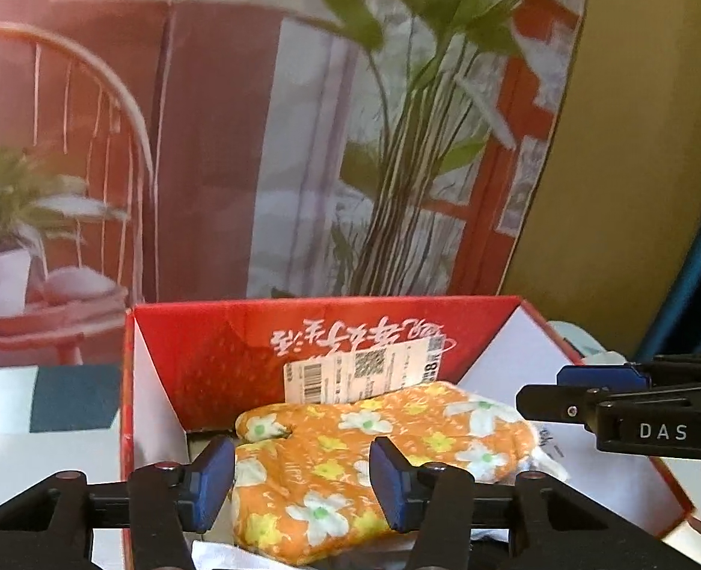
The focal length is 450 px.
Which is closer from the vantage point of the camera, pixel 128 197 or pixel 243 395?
pixel 243 395

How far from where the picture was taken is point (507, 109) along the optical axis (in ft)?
1.714

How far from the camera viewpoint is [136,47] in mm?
343

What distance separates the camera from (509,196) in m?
0.598

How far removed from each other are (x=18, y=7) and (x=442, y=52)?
0.439m

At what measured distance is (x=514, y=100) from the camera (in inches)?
20.40

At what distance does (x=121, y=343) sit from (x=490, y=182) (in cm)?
52.4

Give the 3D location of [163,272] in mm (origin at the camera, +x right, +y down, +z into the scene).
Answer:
(-215, -18, 488)

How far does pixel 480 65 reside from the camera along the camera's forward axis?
0.478 meters

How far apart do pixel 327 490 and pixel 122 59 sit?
398 mm

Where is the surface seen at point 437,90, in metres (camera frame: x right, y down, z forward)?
(0.104, -0.224, 0.477)

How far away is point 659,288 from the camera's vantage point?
0.607 m

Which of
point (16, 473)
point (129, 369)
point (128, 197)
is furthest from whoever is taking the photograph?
point (128, 197)

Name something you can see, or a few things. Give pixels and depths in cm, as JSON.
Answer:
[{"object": "white price label", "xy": [362, 378], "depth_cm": 33.6}, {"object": "red cardboard box", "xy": [212, 354], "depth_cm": 27.9}, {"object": "orange flowered oven mitt", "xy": [356, 463], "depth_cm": 23.8}, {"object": "printed backdrop", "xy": [188, 144], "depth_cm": 41.7}]

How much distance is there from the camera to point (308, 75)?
424mm

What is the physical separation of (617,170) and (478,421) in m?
0.497

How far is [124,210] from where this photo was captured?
42.5cm

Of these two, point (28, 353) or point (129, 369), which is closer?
point (129, 369)
